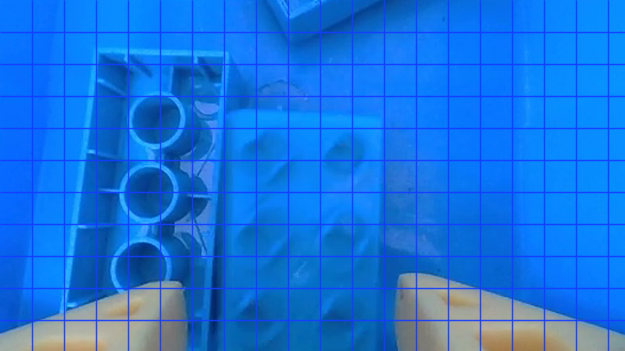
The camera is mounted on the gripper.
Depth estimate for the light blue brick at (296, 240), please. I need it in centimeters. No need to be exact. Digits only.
10
